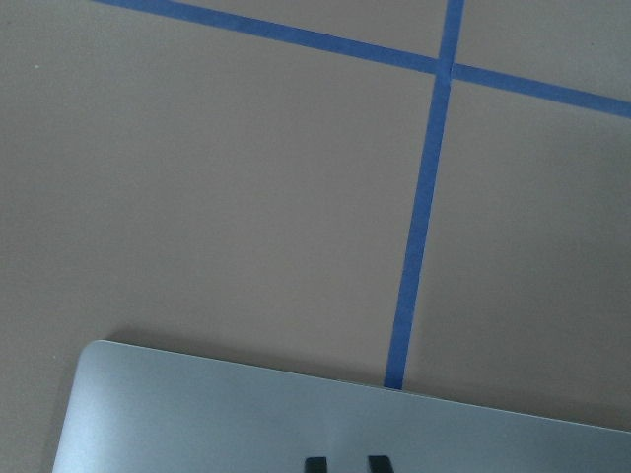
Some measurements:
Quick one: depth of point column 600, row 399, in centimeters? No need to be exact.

Point column 600, row 399 sits about 25 centimeters away.

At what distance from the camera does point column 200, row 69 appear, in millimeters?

Looks like 255 millimeters.

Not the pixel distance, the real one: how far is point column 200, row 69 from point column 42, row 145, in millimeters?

Somewhere around 94 millimeters.

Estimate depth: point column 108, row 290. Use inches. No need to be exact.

Roughly 9 inches.

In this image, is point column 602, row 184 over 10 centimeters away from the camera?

yes

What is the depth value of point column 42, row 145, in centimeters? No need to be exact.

It's about 24 centimeters away.

